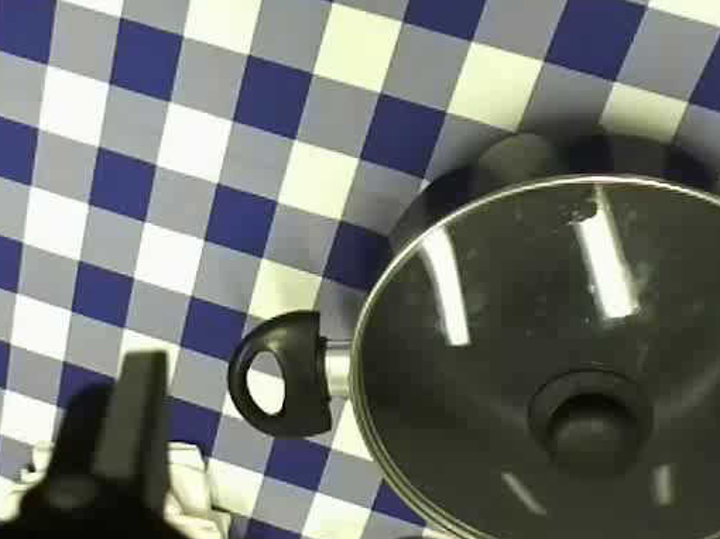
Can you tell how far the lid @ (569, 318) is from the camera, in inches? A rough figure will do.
The camera is 21 inches from the lid @ (569, 318).
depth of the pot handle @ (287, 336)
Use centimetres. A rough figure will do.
58 centimetres.
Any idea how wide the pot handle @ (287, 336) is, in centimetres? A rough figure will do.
Something like 6 centimetres.
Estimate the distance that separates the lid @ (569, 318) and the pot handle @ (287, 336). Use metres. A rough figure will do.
About 0.15 metres apart.
